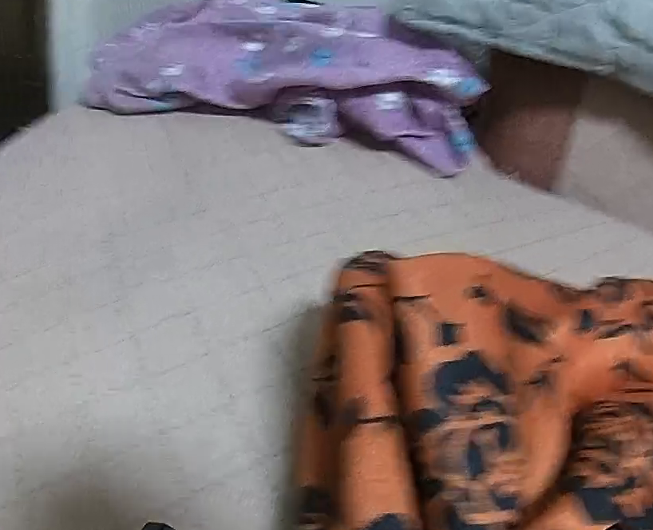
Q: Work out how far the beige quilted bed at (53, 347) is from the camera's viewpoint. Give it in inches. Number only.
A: 9.2
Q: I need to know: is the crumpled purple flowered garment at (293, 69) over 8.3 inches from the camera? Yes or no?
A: Yes.
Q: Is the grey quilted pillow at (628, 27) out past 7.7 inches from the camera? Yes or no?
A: Yes.
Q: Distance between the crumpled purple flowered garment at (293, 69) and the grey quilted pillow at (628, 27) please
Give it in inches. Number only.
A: 13.2
